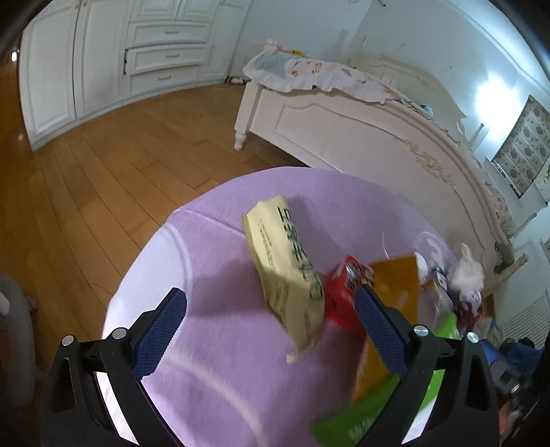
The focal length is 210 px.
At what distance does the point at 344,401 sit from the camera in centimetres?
12.0

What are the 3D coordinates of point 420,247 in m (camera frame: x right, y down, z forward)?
(0.237, 0.027, 0.271)

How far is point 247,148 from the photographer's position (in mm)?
1264

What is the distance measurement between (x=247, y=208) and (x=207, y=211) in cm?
3.8

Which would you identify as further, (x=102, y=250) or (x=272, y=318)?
(x=102, y=250)

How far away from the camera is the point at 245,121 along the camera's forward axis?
105.3 centimetres

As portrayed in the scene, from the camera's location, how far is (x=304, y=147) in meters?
1.024

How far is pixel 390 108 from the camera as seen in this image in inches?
25.97

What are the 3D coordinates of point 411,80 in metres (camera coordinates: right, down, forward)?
(1.758, -1.858, 1.676)

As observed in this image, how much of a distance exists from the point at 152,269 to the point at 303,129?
39.69 inches

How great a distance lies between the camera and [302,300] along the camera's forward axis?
0.438 feet

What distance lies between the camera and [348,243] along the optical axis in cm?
22.1

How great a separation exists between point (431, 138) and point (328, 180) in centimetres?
77.1

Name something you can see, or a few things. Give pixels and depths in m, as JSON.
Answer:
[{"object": "white bed", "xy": [344, 131], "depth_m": 0.856}, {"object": "pale yellow packet", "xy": [285, 268], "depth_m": 0.147}, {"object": "purple cloth", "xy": [206, 248], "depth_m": 0.160}, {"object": "mustard packet", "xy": [395, 285], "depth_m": 0.132}, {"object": "red packet", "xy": [342, 297], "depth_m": 0.147}]

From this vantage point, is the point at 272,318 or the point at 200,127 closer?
the point at 272,318

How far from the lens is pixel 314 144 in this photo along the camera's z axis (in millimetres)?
981

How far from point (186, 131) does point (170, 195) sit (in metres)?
0.596

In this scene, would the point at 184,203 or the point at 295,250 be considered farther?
the point at 184,203
